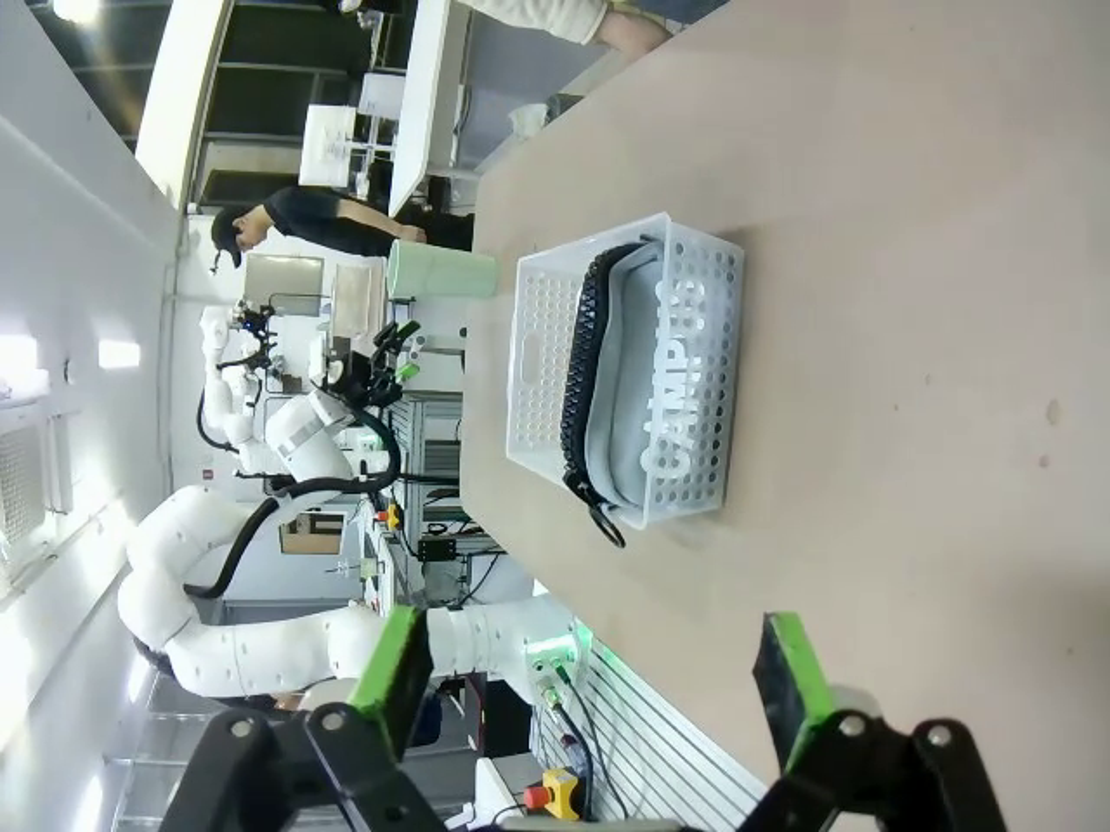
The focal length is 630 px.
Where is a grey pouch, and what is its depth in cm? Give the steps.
Position in the image: (607, 394)
Edge pixels: (598, 526), (619, 247)
Apparent span = sqrt((619 - 598)**2 + (526 - 247)**2) = 280 px
Physical span ~ 20.2 cm
Depth = focal length * physical span / apparent span = 630 * 20.2 / 280 = 45.5 cm
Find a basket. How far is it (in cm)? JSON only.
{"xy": [687, 415], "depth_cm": 42.2}
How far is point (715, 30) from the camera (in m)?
0.440
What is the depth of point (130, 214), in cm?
364.6
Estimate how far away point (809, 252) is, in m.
0.368
